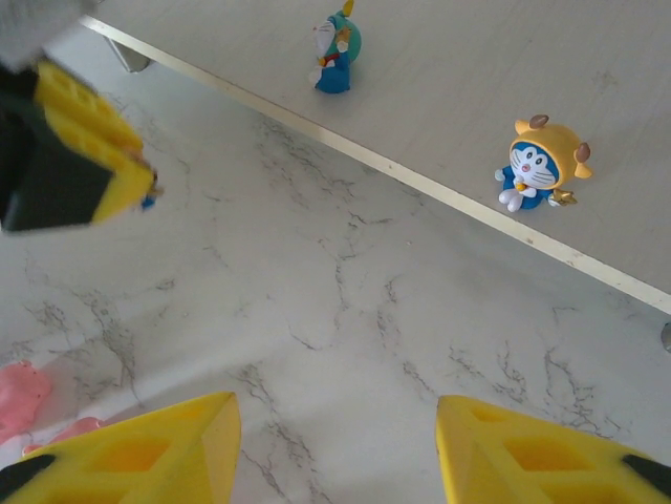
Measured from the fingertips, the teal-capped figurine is 8.1 inches away.
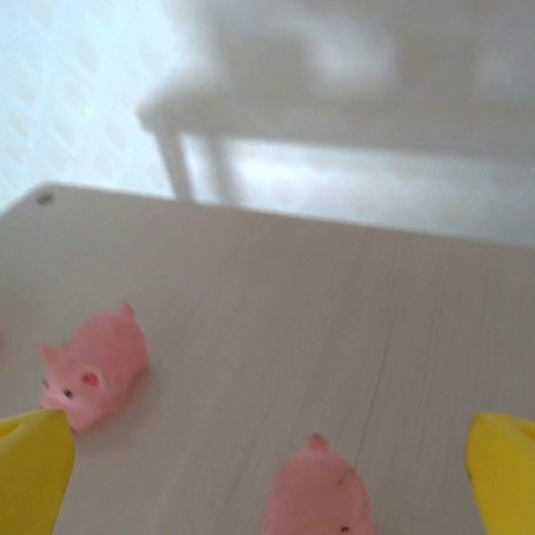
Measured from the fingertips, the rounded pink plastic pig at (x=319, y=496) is 1.7 inches away.
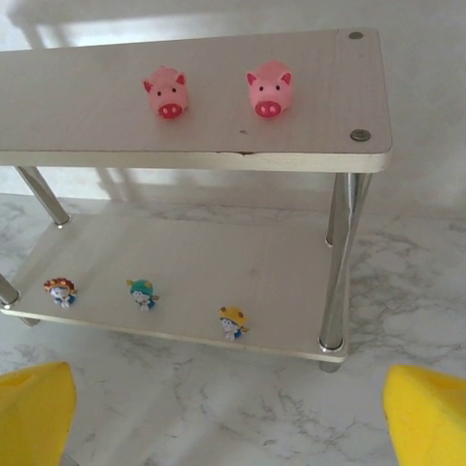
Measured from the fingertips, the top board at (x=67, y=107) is 12.4 inches away.
